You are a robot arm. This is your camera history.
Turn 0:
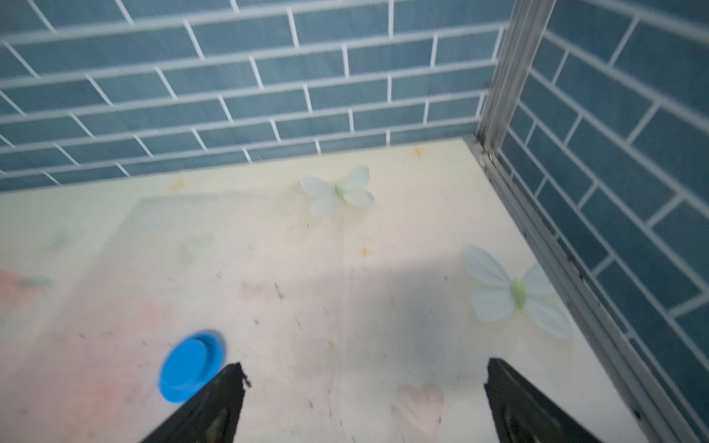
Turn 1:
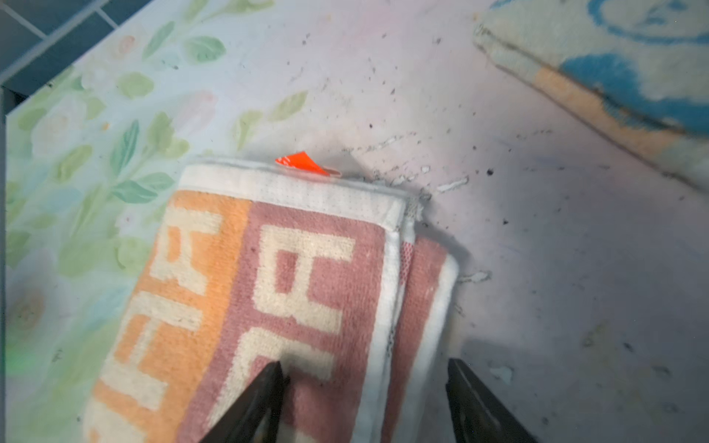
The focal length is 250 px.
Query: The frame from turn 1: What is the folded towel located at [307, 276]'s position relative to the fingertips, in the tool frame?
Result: left: 21 millimetres; up: 27 millimetres; forward: 19 millimetres
